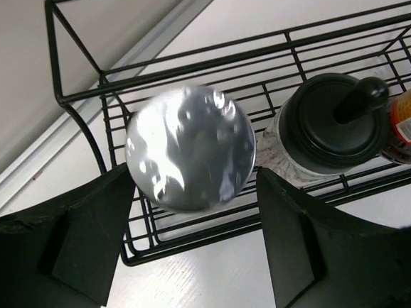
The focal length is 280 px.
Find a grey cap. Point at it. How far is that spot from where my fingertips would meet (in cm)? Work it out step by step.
Where the fingertips would meet: at (194, 171), depth ~ 14.9 cm
Grey cap: at (189, 148), depth ~ 12.4 cm
Forward = object depth - fingertip depth = 12.4 - 14.9 = -2.5 cm
Right of the fingertips ~ -0.1 cm
Down from the fingertips ~ -1.3 cm
Total distance = sqrt(forward**2 + right**2 + down**2) = sqrt((-2.5)**2 + (-0.1)**2 + (-1.3)**2) = 2.8 cm
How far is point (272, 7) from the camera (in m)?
0.490
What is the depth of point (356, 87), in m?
0.137
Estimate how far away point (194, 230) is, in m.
0.388
